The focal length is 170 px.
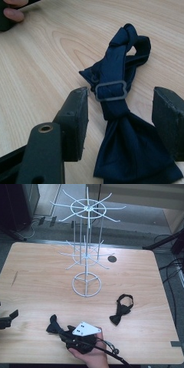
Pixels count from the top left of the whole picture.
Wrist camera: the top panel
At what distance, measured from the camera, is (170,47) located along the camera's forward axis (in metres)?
0.17

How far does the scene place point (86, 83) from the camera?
16.6cm

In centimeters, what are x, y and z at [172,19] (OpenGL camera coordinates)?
(10.5, 9.5, -20.8)

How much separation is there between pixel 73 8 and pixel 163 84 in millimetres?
222

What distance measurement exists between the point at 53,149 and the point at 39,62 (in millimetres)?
167

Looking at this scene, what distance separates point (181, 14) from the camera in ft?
0.69

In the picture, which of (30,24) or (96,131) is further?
(30,24)

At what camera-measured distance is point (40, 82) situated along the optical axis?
182 millimetres

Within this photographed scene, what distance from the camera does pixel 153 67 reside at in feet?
0.53

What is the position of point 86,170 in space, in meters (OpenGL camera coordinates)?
(-0.004, -0.053, -0.113)

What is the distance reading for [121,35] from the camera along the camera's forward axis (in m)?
0.12

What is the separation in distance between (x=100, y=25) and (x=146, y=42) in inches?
4.13

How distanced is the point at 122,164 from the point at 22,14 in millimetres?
290

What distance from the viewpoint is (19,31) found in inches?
10.79

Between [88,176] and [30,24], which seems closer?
[88,176]

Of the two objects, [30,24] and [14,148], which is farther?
[30,24]

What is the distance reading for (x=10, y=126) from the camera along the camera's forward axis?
15.2cm
